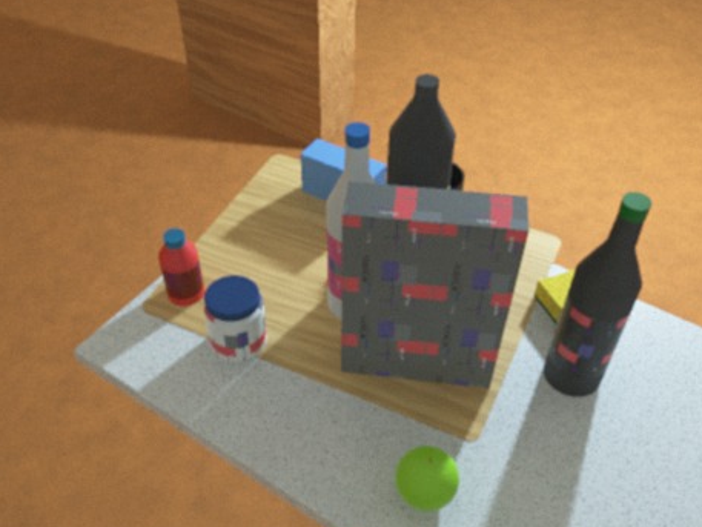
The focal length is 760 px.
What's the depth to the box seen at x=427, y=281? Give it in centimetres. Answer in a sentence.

It's about 88.0cm away.

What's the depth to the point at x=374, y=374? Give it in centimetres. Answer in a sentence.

It's about 101.6cm away.

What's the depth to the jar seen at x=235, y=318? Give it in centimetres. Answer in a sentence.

It's about 96.7cm away.

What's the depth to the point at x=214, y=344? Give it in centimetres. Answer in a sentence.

It's about 101.7cm away.

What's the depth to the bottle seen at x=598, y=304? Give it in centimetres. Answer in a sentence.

It's about 88.0cm away.

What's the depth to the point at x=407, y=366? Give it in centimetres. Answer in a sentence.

It's about 99.5cm away.

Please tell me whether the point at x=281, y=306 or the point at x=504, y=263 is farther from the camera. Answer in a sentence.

It would be the point at x=281, y=306.

